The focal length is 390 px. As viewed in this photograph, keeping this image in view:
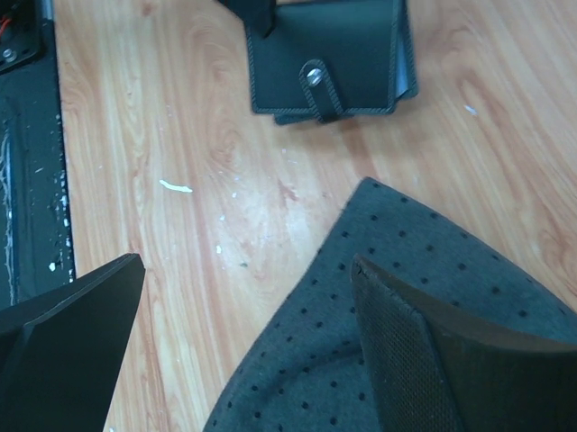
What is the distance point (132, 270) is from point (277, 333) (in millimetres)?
154

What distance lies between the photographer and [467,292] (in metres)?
0.232

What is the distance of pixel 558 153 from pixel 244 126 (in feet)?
0.759

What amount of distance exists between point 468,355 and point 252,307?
0.236m

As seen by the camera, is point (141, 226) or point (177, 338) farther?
point (141, 226)

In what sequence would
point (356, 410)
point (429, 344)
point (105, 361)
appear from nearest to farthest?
1. point (429, 344)
2. point (105, 361)
3. point (356, 410)

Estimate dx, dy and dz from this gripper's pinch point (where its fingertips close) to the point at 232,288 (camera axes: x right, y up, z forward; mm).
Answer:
(-26, -38, 152)

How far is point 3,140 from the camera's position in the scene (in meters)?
0.389

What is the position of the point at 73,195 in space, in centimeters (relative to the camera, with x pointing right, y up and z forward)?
(-20.7, 2.0, 35.5)

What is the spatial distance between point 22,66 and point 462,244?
1.573 feet

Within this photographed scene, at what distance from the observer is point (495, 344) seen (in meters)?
0.071

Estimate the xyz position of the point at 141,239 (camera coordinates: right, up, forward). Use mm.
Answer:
(-128, -21, 328)

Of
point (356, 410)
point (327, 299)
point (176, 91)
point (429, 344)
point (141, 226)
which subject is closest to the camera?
point (429, 344)

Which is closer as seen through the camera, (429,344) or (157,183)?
(429,344)

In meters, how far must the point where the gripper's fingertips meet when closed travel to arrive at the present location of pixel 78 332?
0.064

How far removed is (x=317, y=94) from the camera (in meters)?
0.261

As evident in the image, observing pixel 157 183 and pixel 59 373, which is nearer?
pixel 59 373

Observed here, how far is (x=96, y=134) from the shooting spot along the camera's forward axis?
1.207ft

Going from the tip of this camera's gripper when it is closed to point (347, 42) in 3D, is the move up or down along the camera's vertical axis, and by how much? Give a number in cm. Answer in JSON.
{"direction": "up", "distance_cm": 12.7}

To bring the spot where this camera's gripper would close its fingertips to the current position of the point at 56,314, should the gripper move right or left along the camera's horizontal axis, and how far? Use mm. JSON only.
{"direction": "left", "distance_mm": 35}

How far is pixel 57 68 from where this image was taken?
1.332 ft

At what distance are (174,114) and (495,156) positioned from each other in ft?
0.874

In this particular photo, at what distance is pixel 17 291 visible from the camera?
33.9 cm

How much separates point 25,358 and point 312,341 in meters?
0.194

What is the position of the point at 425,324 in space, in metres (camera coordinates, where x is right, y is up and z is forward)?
(0.029, -0.023, 0.086)

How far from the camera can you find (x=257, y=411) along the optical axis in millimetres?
259

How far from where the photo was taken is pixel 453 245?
0.246m
